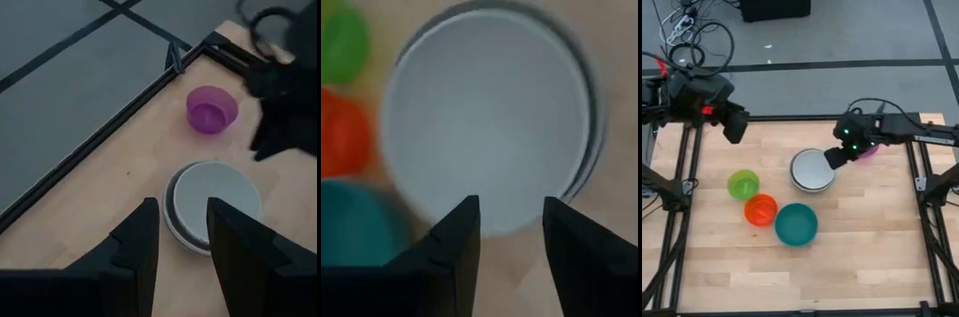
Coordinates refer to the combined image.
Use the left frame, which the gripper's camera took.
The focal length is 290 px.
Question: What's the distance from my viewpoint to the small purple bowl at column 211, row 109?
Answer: About 69.9 cm.

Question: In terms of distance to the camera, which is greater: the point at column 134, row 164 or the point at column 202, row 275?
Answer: The point at column 134, row 164.

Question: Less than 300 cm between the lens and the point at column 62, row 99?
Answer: Yes.

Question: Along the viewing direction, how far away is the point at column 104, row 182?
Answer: About 56.6 cm.

